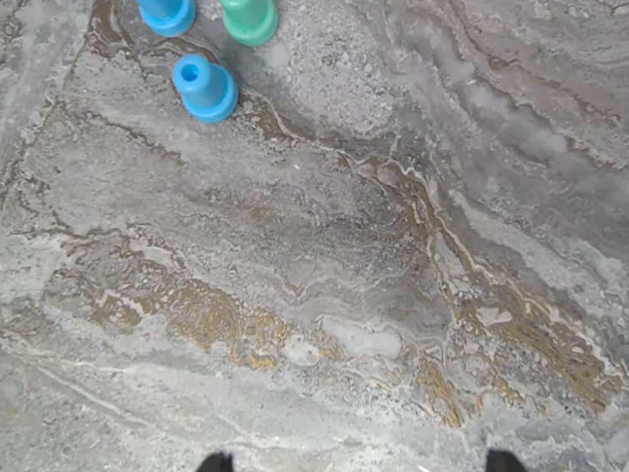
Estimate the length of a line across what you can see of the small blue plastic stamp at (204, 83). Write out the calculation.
Actual size: about 3.3 cm
Edges: (191, 54), (221, 120)
Apparent size = sqrt((221 - 191)^2 + (120 - 54)^2) = 72 px
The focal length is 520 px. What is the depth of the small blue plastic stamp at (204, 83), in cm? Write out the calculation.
Distance from the camera = focal length * actual size / apparent size = 520 * 3.3 / 72 = 23.8 cm
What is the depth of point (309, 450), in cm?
24.0
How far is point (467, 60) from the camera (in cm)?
26.0
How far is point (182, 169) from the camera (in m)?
0.258
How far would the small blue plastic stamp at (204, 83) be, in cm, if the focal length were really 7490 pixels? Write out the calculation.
Distance from the camera = focal length * actual size / apparent size = 7490 * 3.3 / 72 = 343.3 cm
